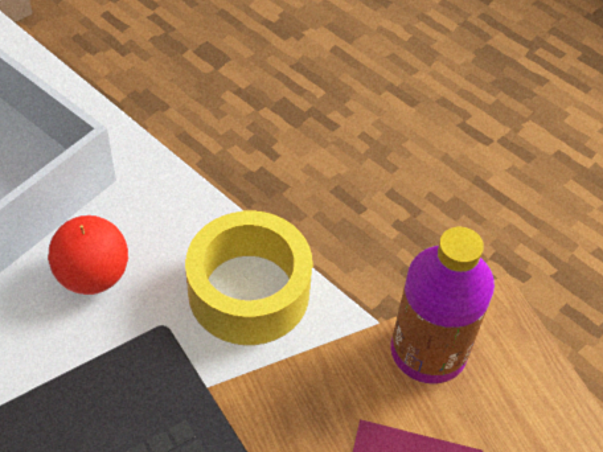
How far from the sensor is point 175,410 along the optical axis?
0.77 m

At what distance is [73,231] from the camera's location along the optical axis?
0.81 meters

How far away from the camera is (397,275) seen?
1.72m

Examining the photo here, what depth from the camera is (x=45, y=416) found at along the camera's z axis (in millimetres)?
764

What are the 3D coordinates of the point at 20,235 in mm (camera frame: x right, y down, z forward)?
(-248, 9, 849)

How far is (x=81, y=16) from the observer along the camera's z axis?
2.07 m

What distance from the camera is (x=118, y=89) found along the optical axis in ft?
6.39

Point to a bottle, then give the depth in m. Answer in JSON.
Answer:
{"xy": [442, 308], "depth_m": 0.724}

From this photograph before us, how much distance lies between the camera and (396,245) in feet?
5.75

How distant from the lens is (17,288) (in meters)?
0.85

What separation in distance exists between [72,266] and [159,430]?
15.4 centimetres

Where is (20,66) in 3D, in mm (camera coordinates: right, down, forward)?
(-263, -150, 902)
